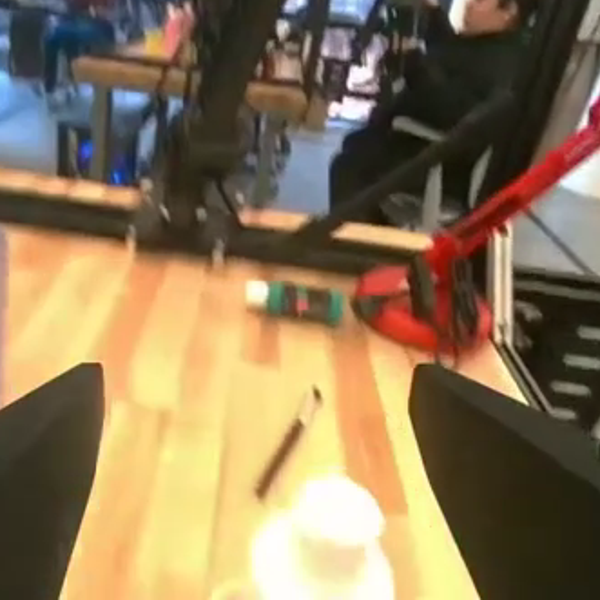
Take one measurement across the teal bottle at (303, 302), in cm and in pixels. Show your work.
Physical size: about 10.4 cm
Endpoints: (246, 293), (344, 309)
Size in the image = sqrt((344 - 246)^2 + (309 - 293)^2) = 99 px
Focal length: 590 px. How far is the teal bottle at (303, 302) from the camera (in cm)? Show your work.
Depth = focal length * physical size / size in the image = 590 * 10.4 / 99 = 62.0 cm
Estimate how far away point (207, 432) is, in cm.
45.3
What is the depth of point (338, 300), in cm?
61.4
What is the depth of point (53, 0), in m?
4.04
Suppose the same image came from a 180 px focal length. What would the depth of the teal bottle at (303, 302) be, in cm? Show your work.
Depth = focal length * physical size / size in the image = 180 * 10.4 / 99 = 18.9 cm
